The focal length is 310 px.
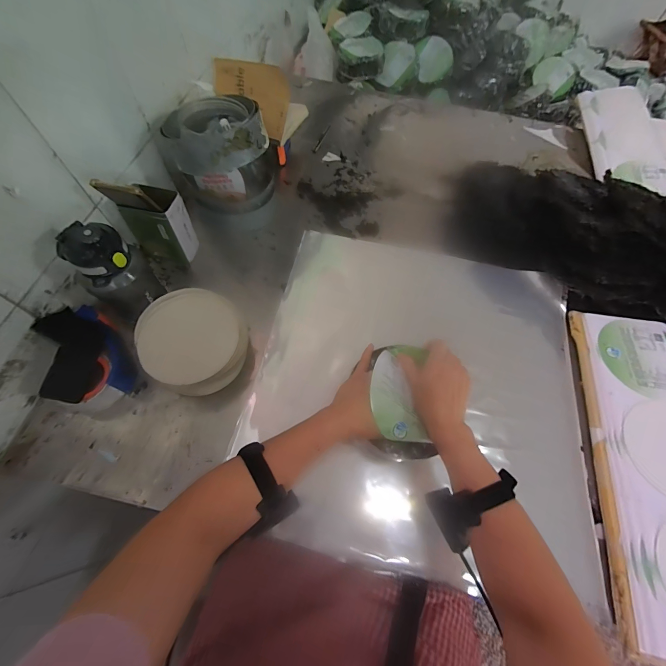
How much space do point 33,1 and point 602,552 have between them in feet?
3.42

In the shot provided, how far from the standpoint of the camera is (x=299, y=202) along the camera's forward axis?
28.92 inches

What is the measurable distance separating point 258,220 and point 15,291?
0.44 metres

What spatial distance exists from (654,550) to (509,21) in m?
1.77

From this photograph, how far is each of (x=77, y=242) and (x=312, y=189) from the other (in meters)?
0.50

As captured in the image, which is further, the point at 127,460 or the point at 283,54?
the point at 283,54

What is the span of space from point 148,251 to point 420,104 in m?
0.89

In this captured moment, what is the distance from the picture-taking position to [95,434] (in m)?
0.48

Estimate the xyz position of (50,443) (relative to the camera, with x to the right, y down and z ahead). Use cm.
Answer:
(-42.4, 16.5, 46.6)

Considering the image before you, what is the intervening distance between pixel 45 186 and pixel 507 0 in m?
2.07

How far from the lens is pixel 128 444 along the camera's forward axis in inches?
18.80

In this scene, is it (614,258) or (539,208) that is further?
(539,208)

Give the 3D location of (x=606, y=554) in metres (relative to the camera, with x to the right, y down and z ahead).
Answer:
(0.385, 0.313, 0.439)

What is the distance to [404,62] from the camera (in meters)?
1.12

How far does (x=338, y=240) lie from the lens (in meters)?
0.66

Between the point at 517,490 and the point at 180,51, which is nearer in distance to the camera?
the point at 517,490

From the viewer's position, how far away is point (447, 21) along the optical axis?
1.07 meters

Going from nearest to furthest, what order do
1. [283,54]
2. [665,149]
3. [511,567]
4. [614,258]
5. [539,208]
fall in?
[511,567], [614,258], [539,208], [665,149], [283,54]

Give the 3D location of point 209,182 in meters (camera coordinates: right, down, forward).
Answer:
(-0.244, -0.296, 0.611)

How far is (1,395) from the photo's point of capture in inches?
17.58

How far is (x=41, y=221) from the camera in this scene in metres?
0.45

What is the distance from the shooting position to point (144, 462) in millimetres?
467

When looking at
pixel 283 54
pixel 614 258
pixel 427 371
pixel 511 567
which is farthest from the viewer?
pixel 283 54
